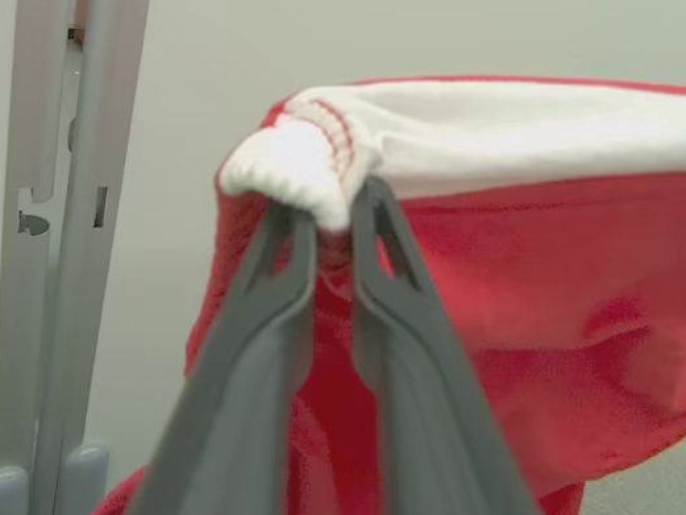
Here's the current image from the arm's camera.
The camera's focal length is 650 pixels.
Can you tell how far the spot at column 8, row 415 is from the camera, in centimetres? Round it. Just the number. 54
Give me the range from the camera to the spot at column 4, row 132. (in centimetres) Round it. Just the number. 41
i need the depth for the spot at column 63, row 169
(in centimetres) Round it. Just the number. 45
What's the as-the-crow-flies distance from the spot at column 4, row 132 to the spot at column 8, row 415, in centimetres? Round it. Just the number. 26
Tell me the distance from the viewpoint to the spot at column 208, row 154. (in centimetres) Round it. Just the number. 52
